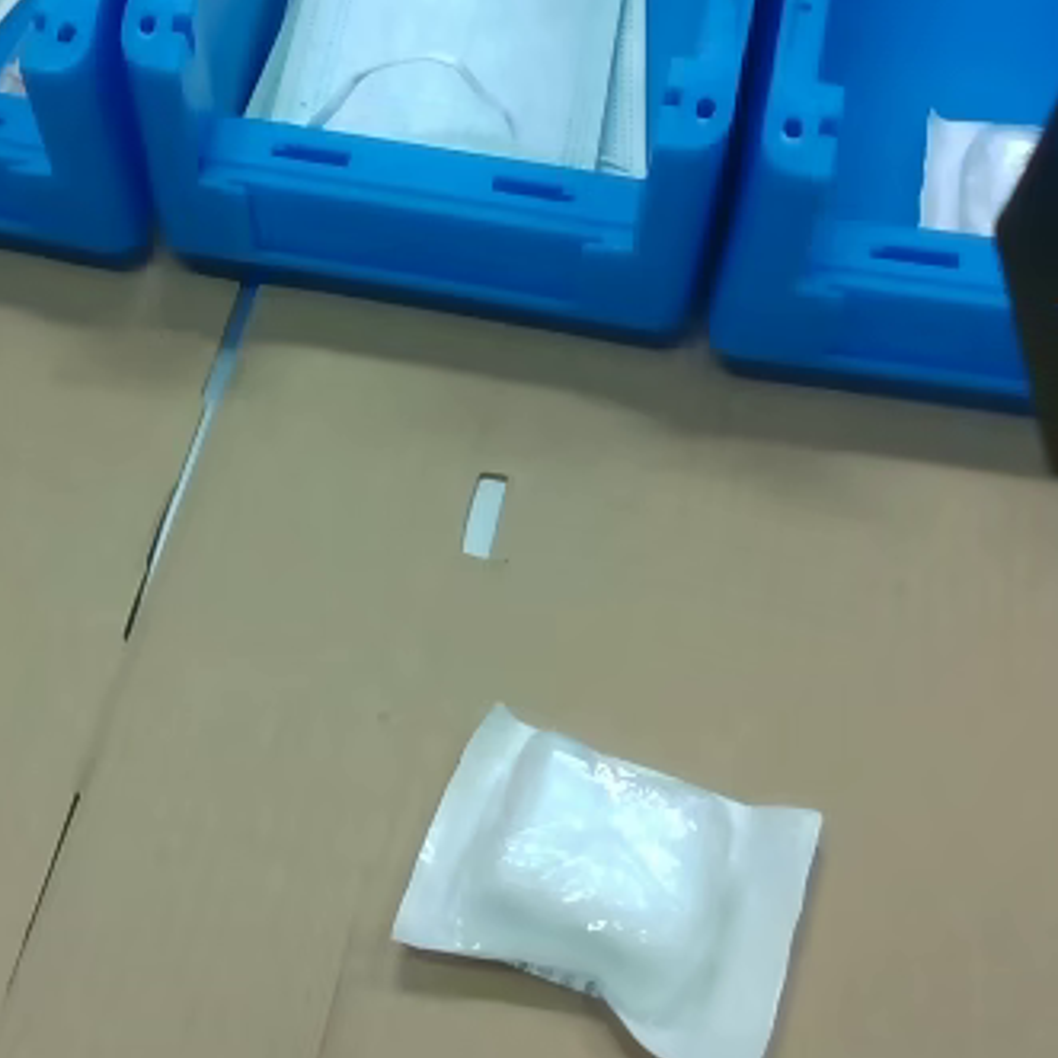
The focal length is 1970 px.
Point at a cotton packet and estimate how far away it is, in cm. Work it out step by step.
Pixel: (608, 899)
Opposite edges: (426, 834), (790, 955)
Apparent span = √((790 - 426)² + (955 - 834)²) = 384 px
True span ≈ 8.5 cm
Distance = focal length · true span / apparent span = 1970 · 8.5 / 384 = 43.6 cm
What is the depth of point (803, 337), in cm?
52.2
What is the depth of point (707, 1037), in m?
0.436
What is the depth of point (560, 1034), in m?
0.445
